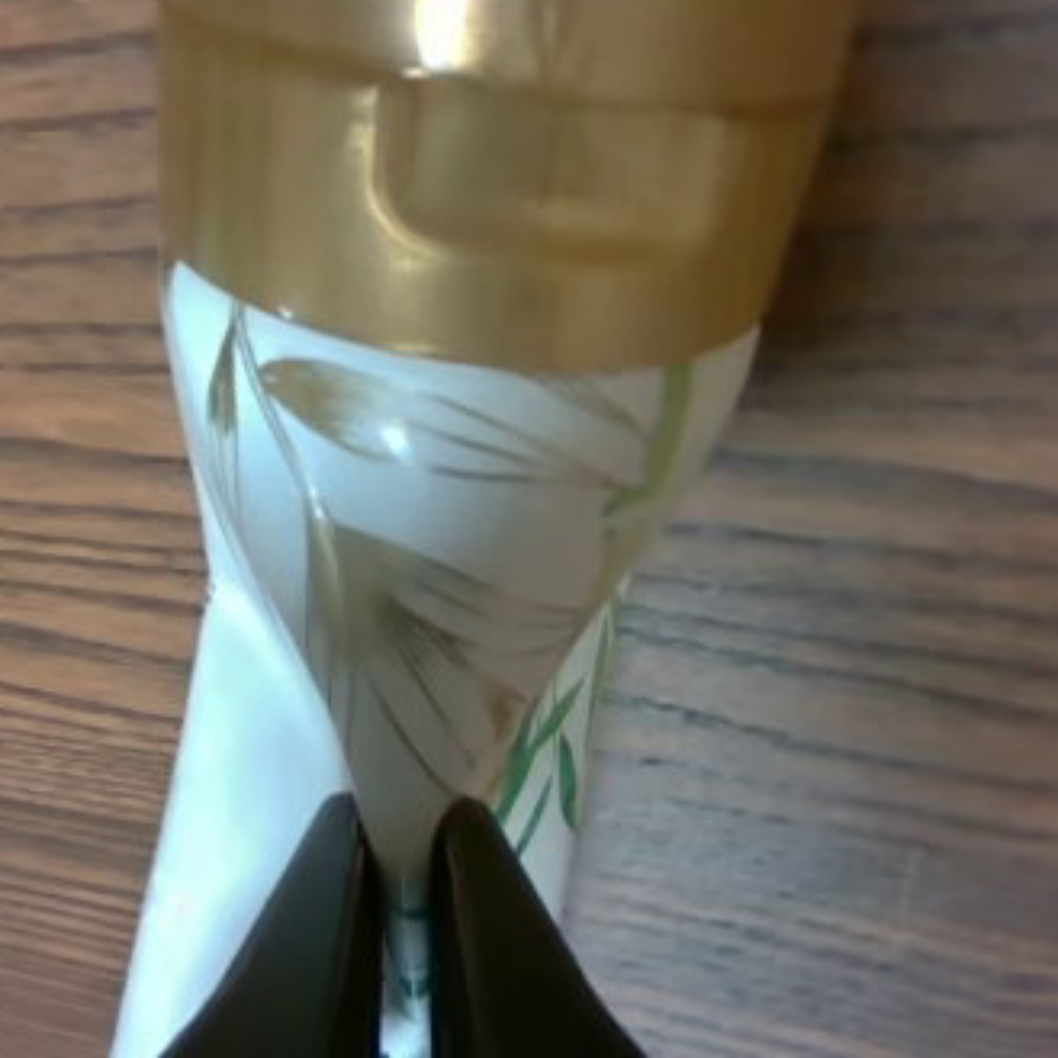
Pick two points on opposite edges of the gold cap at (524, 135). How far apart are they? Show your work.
Physical span: about 6.6 cm
Edge pixels: (165, 135), (821, 135)
Span in pixels = 821 - 165 = 656 px
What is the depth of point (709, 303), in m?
0.10
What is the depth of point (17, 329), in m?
0.13
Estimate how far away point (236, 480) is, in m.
0.12
